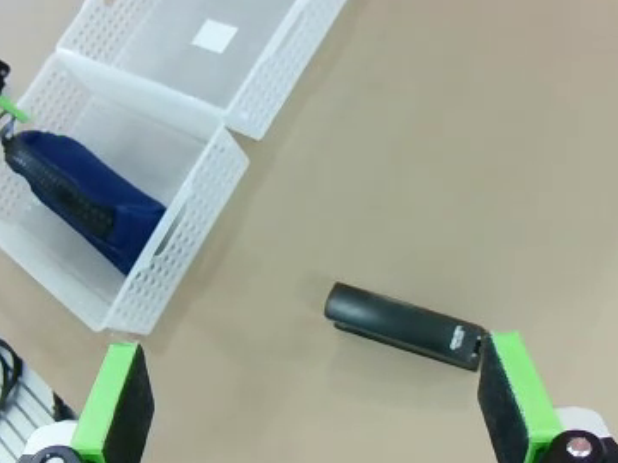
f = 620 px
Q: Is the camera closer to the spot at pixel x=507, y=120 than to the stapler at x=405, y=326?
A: No.
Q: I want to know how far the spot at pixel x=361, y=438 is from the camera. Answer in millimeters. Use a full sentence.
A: The spot at pixel x=361, y=438 sits 460 mm from the camera.
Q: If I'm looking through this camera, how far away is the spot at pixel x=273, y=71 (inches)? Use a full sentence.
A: The spot at pixel x=273, y=71 lies at roughly 21.6 in from the camera.
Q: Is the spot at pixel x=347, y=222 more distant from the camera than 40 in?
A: No.
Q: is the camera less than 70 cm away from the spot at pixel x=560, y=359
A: Yes.
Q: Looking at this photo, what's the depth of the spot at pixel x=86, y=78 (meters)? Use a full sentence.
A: The camera is separated from the spot at pixel x=86, y=78 by 0.665 m.
